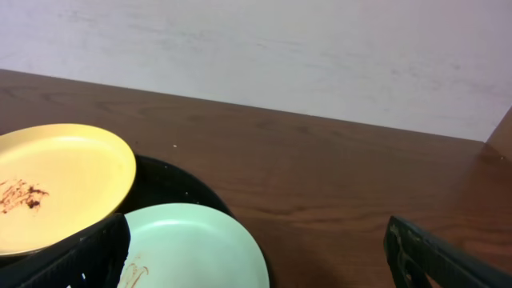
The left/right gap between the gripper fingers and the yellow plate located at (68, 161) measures 9.3 in to the left.
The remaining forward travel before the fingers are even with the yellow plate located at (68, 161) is 8.4 in.
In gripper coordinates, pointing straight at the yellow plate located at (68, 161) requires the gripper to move down.
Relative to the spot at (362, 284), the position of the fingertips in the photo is higher.
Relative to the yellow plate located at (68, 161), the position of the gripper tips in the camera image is lower.
